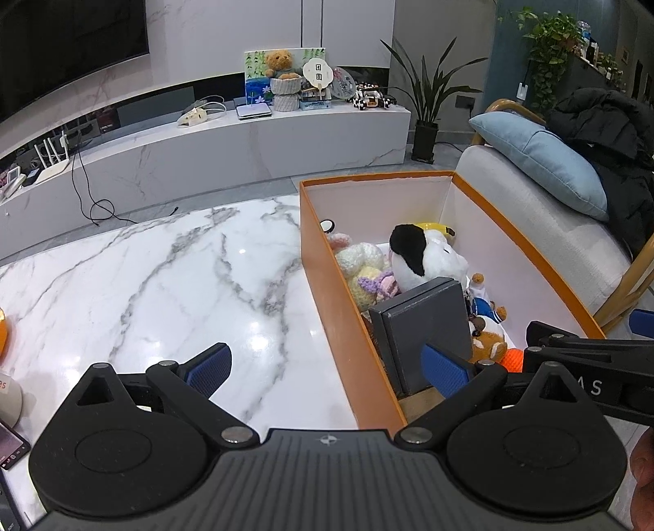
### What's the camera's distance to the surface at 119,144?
1.05 metres.

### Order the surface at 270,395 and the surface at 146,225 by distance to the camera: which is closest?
The surface at 270,395.

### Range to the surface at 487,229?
0.32 metres.

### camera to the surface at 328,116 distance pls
1.22 metres.

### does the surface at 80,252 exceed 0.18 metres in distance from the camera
Yes.

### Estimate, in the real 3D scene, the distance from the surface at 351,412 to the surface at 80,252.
0.51 metres.

